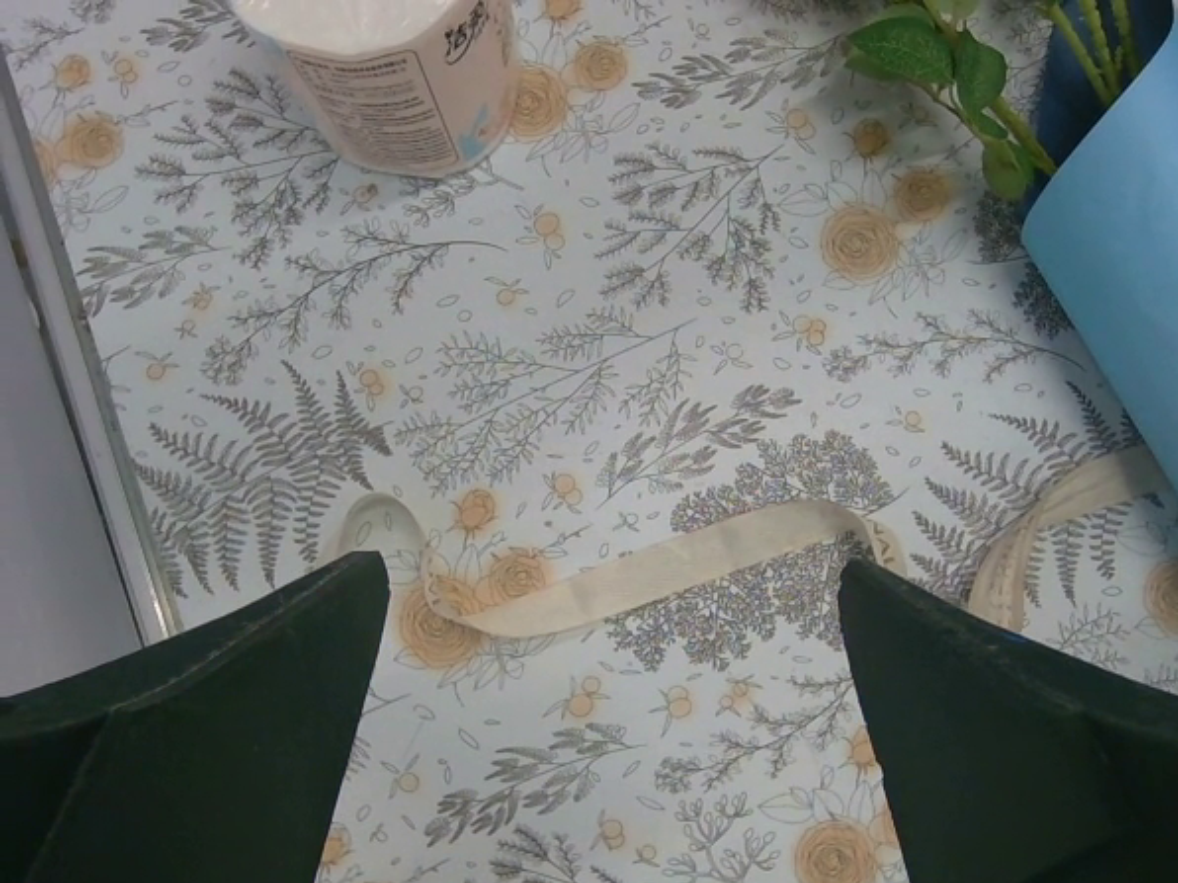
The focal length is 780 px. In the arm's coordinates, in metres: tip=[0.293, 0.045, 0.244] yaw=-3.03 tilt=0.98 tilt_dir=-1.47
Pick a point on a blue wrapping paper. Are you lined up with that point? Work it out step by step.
Blue wrapping paper: at (1143, 236)
Going straight down, the gripper lands at: (606, 567)
Error right in the picture: about 0.217 m
Error up in the picture: about 0.136 m
Picture right, in the arm's axes = (cos(yaw), sin(yaw)) = (cos(-3.03), sin(-3.03)) = (-0.994, -0.111)
Picture up, in the arm's axes = (-sin(yaw), cos(yaw)) = (0.111, -0.994)
Move = error right * picture right + error up * picture up = 0.217 * (-0.994, -0.111) + 0.136 * (0.111, -0.994) = (-0.201, -0.159) m
New position = tip + move = (0.293, 0.045) + (-0.201, -0.159) = (0.092, -0.114) m
Distance to move = sqrt((-0.201)^2 + (-0.159)^2) = 0.256 m
Lined up (within 0.02 m)? 0.256 >= 0.02, so no
